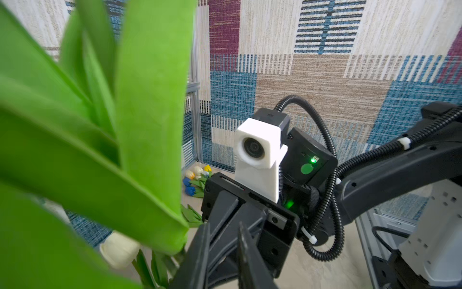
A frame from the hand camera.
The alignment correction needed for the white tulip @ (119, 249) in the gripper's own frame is 12.4 cm left and 11.3 cm down.
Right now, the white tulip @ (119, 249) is 17.9 cm from the gripper tips.
